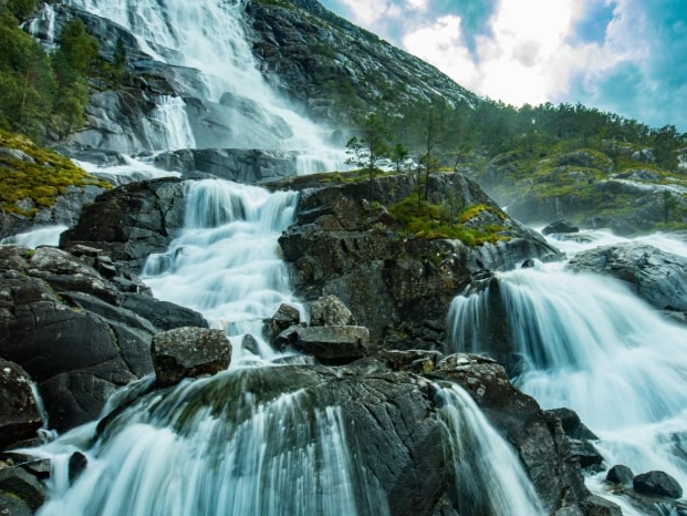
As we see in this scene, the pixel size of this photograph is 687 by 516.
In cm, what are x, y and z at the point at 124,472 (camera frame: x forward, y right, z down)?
(907, -389, 388)

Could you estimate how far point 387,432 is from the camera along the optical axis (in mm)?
8825

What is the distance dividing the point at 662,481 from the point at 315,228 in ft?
59.1

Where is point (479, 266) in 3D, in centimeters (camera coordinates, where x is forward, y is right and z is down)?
(2457, 753, 44)

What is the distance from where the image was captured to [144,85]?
220ft

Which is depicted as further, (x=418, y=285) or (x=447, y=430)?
(x=418, y=285)

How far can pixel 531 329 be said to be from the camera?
2009 centimetres

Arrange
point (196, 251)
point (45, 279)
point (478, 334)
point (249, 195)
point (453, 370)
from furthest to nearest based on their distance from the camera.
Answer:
point (249, 195), point (196, 251), point (478, 334), point (45, 279), point (453, 370)

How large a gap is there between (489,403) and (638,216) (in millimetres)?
54018

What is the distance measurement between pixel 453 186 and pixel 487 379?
22.1 meters

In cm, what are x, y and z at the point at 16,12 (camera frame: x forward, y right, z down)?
(6948, -4485, -3422)

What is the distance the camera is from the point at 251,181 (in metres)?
48.2

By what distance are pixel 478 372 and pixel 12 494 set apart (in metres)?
9.02

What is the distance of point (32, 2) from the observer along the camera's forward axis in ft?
235

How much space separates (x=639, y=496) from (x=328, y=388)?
8554 millimetres

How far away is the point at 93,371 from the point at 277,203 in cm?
1928

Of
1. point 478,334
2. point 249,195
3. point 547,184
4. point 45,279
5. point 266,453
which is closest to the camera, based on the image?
point 266,453

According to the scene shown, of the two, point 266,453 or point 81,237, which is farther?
point 81,237

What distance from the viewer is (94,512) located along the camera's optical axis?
867cm

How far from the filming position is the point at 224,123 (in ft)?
224

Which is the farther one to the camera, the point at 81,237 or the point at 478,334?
the point at 81,237

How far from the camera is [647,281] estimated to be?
913 inches

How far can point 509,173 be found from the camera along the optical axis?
73432 mm
